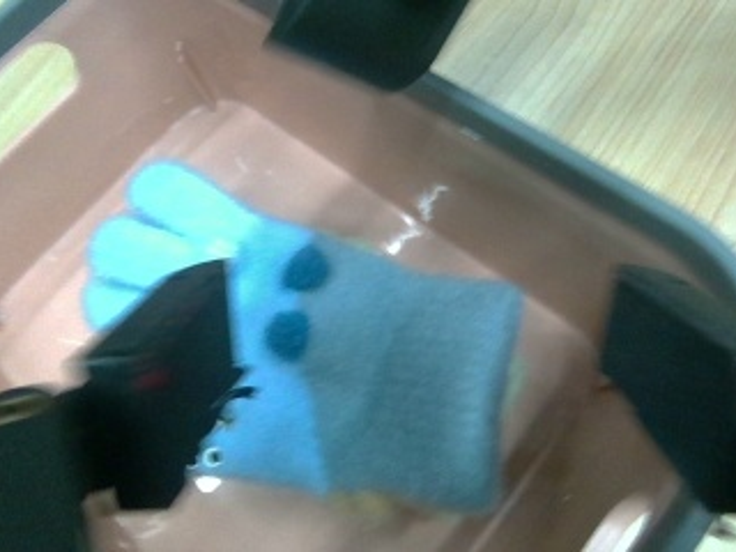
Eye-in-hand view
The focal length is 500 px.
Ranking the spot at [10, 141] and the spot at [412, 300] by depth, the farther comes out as the spot at [10, 141].
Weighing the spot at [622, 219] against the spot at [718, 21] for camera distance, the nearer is the spot at [622, 219].
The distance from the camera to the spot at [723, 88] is 8.6 inches.
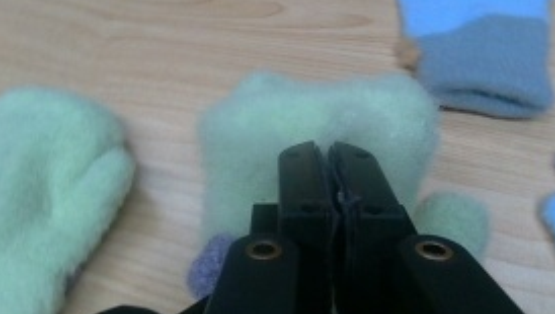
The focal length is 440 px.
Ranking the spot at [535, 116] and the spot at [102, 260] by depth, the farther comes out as the spot at [535, 116].
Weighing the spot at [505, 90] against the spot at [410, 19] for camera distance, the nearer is the spot at [505, 90].
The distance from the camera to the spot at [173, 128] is 8.2 inches.
